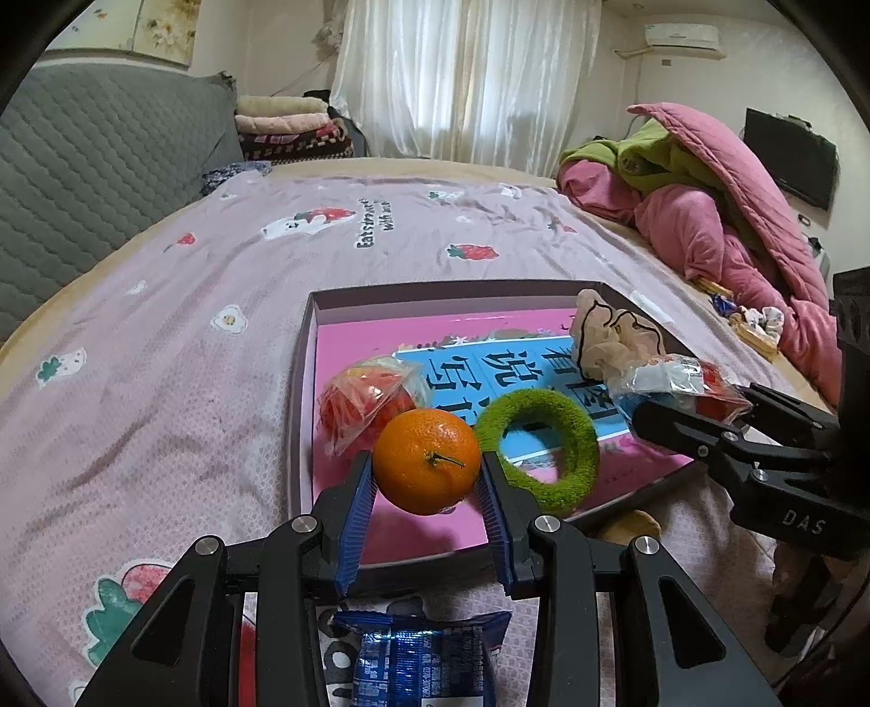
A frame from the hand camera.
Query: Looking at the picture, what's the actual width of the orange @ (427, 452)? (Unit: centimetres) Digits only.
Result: 3.5
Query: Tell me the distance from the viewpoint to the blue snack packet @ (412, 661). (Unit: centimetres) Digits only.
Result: 8.3
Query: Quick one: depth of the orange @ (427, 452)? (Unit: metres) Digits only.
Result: 0.103
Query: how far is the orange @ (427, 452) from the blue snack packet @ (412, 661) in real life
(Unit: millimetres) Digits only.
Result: 76
